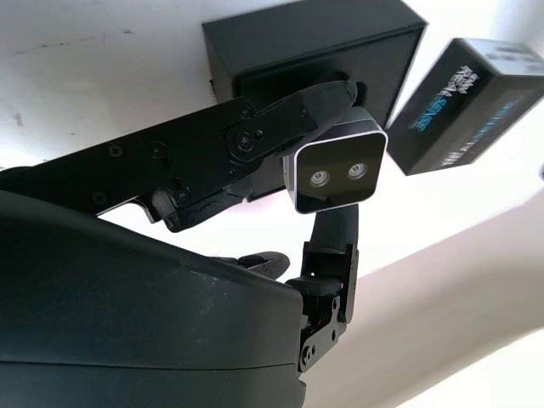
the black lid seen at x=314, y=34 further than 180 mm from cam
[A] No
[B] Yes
A
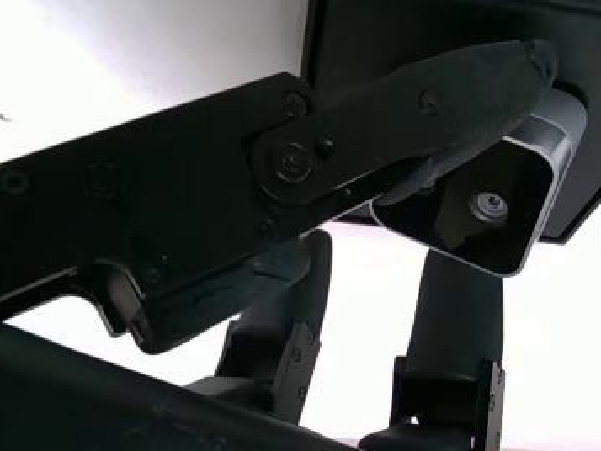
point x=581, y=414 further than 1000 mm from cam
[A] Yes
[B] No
B
